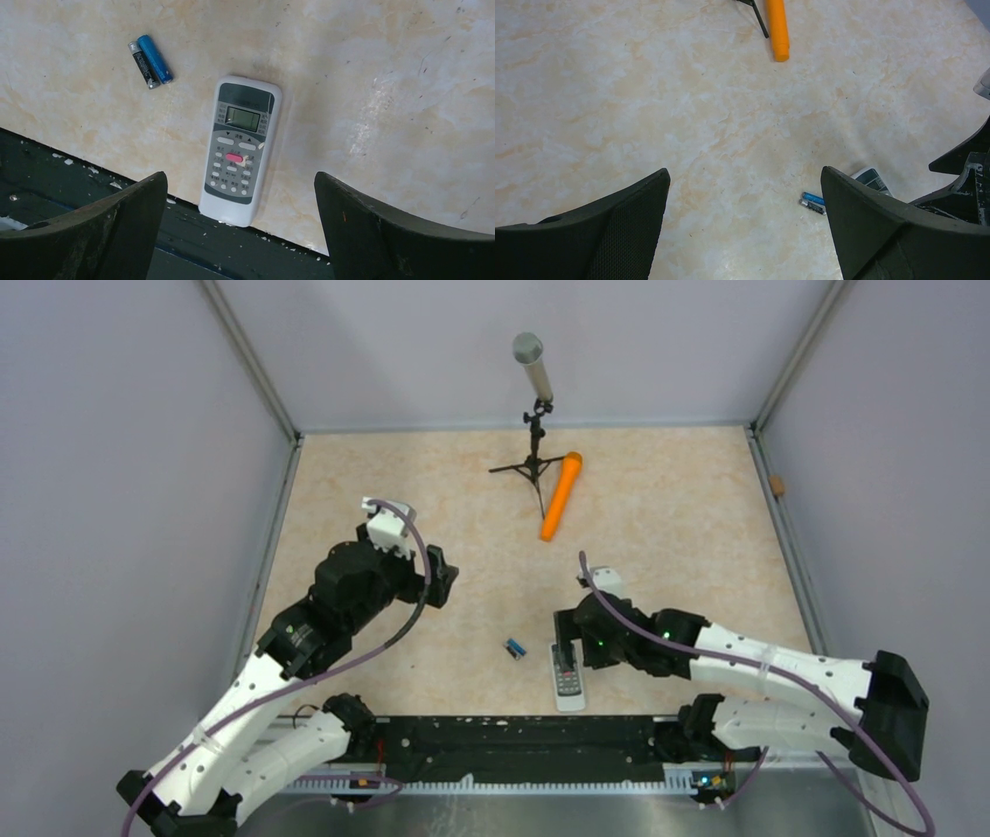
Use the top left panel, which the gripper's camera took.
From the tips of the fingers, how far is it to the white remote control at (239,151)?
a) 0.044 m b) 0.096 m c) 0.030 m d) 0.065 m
d
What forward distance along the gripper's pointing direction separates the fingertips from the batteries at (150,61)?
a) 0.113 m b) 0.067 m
a
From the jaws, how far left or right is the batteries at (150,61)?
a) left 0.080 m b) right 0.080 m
a
